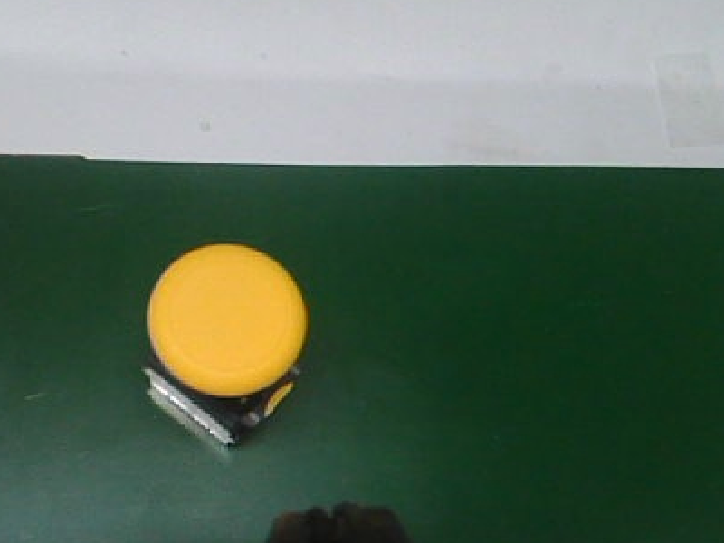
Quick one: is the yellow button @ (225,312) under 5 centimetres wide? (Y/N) Y.
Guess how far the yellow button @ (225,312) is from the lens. About 8.1 inches.
